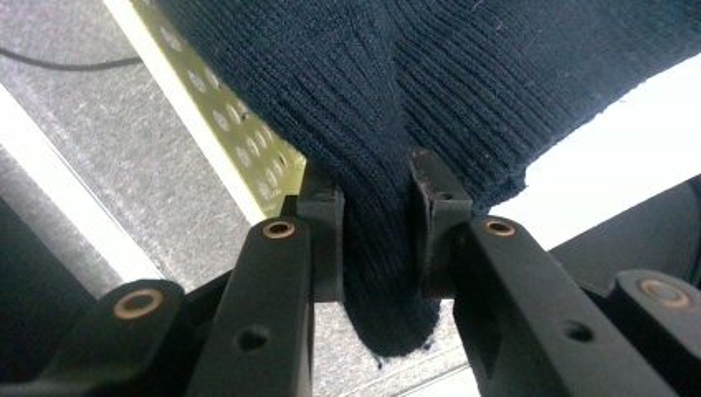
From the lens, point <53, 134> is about 80 cm away.
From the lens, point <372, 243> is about 9 cm away.
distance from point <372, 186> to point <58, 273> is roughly 114 cm
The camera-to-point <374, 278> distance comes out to 10 cm.
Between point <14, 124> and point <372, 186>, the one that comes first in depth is point <372, 186>.
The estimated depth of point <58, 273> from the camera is 92 cm.
